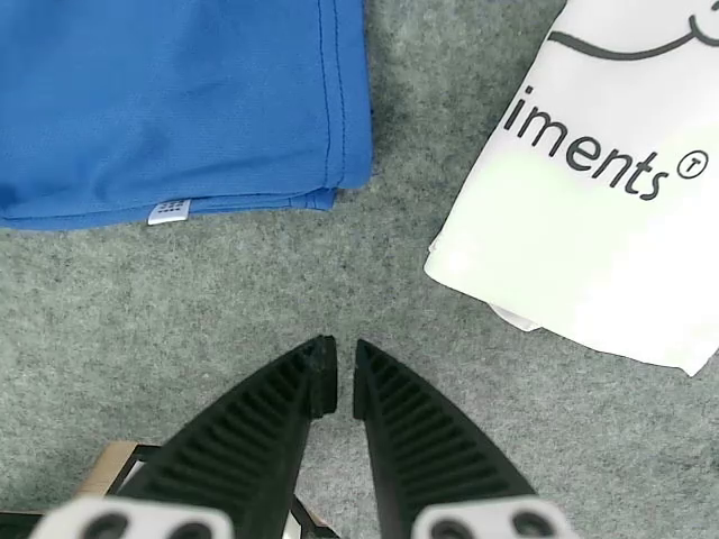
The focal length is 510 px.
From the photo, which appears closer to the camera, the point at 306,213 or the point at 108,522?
the point at 108,522

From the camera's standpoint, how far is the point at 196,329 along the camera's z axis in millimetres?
242

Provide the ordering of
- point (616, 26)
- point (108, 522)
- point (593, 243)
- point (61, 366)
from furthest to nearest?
point (61, 366), point (593, 243), point (616, 26), point (108, 522)

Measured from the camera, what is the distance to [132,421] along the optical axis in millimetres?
257

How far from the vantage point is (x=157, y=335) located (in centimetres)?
24.3

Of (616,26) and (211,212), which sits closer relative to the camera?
(616,26)

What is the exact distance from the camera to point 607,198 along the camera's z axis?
0.671 ft

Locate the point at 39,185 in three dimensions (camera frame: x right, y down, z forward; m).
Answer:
(-0.138, -0.035, 0.212)

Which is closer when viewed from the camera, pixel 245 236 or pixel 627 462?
pixel 245 236

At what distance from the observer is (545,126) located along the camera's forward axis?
19.6cm

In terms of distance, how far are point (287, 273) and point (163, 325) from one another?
0.212 ft

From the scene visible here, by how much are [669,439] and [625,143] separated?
0.172 metres

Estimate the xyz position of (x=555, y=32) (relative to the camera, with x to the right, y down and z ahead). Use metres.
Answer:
(0.068, -0.088, 0.187)

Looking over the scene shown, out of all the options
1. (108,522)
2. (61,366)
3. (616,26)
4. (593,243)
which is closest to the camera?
(108,522)

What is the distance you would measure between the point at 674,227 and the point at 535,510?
176mm

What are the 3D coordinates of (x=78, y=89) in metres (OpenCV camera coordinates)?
(-0.116, -0.072, 0.202)

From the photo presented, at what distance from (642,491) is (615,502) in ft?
0.053

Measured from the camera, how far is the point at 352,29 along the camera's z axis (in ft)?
0.631

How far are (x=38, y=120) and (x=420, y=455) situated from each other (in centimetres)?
20.6

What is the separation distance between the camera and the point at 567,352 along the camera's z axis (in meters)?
0.255

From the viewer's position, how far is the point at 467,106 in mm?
212

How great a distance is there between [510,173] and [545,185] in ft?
0.050

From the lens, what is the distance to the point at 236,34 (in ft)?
0.649
